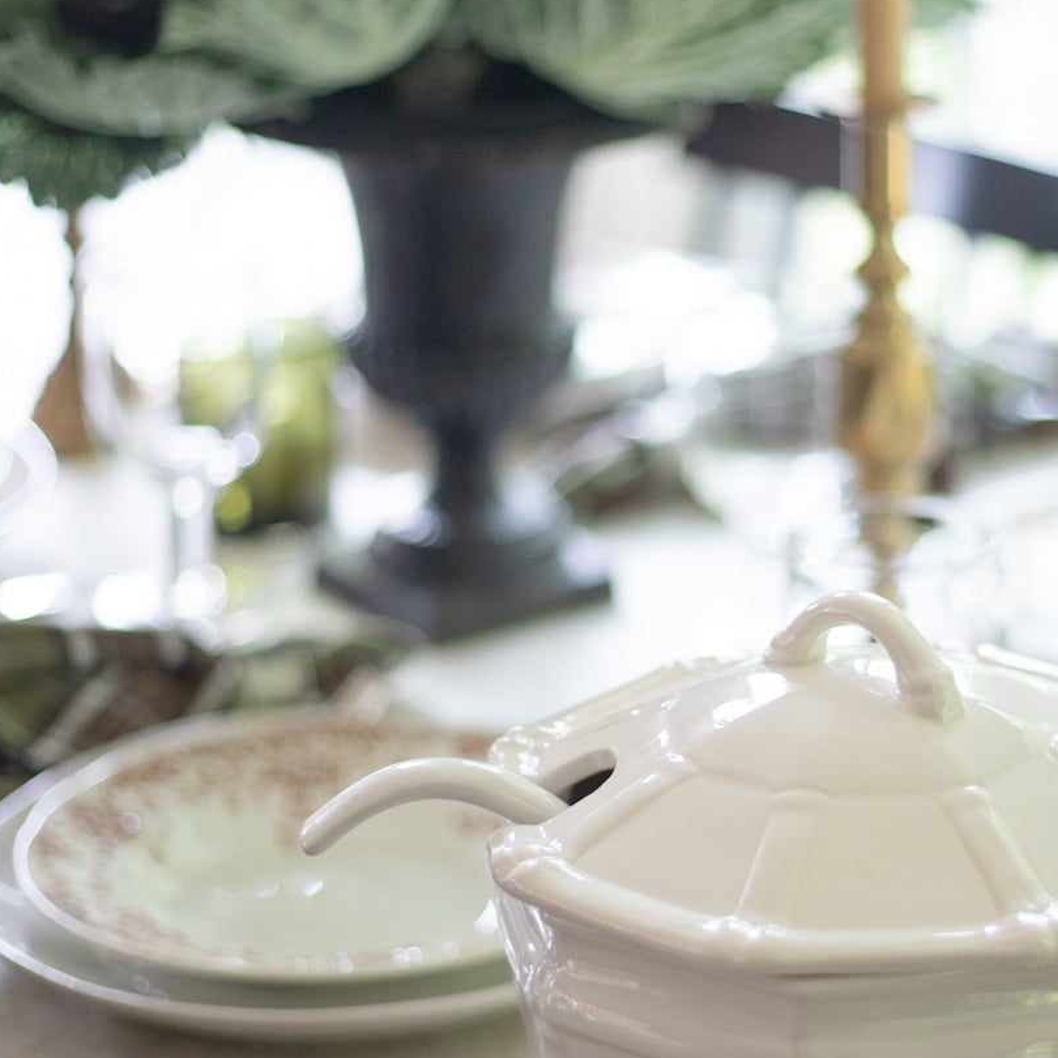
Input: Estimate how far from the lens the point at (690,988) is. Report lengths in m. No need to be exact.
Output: 1.07 meters
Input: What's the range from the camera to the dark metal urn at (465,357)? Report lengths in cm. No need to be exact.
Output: 184 centimeters
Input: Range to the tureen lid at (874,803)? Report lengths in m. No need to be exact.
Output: 1.08 meters
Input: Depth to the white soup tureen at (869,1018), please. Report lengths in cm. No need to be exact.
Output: 106 centimeters
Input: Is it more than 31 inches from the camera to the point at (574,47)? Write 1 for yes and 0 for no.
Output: 1
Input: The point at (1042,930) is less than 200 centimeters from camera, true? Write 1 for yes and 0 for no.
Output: 1
